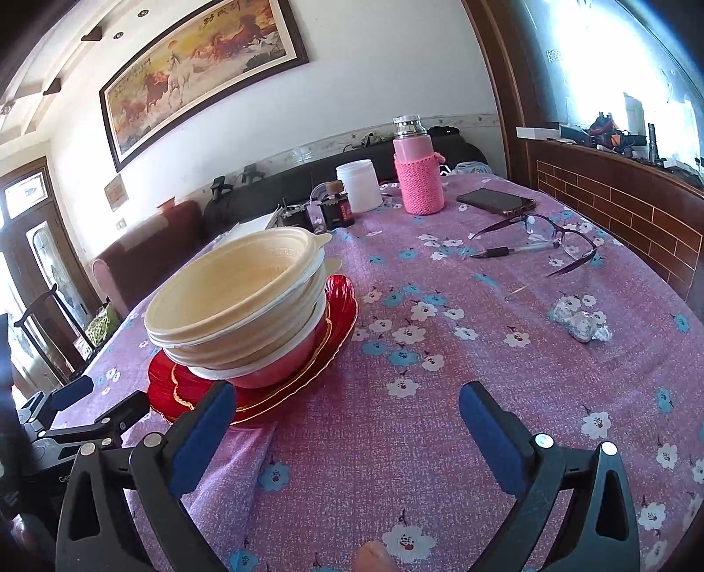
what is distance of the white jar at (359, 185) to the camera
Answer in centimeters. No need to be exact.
54 centimeters

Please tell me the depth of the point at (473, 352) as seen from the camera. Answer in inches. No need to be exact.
7 inches

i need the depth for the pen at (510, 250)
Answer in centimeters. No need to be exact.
29 centimeters

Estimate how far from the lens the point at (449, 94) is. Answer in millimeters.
1310 millimeters

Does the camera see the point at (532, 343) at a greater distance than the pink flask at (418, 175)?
No

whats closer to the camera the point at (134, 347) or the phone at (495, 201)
The point at (134, 347)

